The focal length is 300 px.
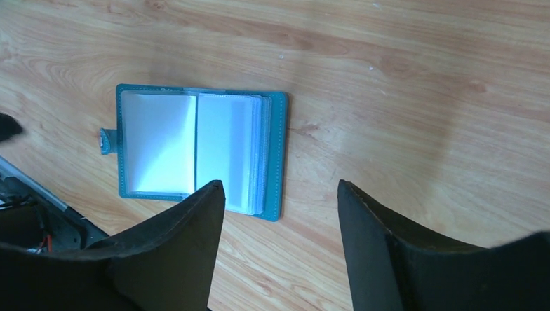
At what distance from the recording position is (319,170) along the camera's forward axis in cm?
22.7

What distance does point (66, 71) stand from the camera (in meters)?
0.372

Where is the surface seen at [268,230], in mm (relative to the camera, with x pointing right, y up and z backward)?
(-5, -63, -256)

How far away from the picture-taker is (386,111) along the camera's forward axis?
198mm

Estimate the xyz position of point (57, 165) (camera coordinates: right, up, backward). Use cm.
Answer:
(-29.3, -1.4, -40.8)

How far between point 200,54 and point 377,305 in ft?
0.803

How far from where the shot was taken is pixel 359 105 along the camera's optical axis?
20.6 centimetres

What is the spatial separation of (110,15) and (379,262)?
14.23 inches

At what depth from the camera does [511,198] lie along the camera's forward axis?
171 mm

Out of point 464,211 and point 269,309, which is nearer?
point 464,211

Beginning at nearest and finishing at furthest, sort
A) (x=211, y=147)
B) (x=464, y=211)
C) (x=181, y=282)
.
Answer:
(x=181, y=282) → (x=464, y=211) → (x=211, y=147)

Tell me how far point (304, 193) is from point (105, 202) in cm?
26.4

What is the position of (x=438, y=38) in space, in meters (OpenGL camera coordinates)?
(0.099, 0.071, -0.178)

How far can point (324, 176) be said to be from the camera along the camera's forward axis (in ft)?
0.740

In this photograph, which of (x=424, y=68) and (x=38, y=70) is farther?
(x=38, y=70)

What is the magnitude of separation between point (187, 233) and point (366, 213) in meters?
0.056

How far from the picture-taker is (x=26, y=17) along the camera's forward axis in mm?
403

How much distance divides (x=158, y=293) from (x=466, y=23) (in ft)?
0.666

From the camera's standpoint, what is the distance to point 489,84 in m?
0.169

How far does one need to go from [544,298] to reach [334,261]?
0.206 m

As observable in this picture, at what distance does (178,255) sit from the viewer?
0.276 ft

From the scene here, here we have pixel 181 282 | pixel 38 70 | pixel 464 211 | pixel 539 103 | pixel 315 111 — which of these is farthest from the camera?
pixel 38 70
